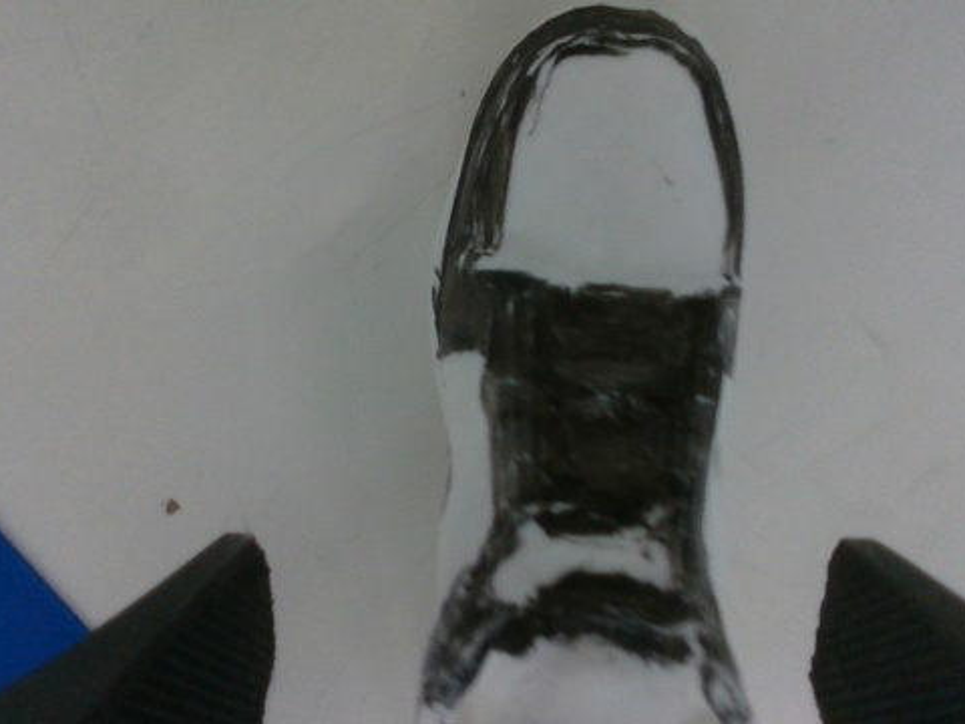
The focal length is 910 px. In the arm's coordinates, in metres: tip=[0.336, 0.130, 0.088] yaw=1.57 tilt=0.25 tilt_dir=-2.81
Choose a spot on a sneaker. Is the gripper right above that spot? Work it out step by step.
Sneaker: pixel (586, 403)
Spot straight below the gripper: (549, 553)
Offset right in the picture ≈ 0.005 m
Offset up in the picture ≈ 0.021 m
Picture right, in the arm's axes = (cos(yaw), sin(yaw)) = (cos(1.57), sin(1.57)) = (0.001, 1.000)
Picture up, in the arm's axes = (-sin(yaw), cos(yaw)) = (-1.000, 0.001)
Move = offset right · picture right + offset up · picture up = 0.005 · (0.001, 1.000) + 0.021 · (-1.000, 0.001) = (-0.021, 0.005) m
New position = tip + move = (0.336, 0.130) + (-0.021, 0.005) = (0.315, 0.135) m
Distance to move = √((-0.021)² + 0.005²) = 0.022 m
Lined up (within 0.02 m)? 0.022 ≥ 0.02, so no
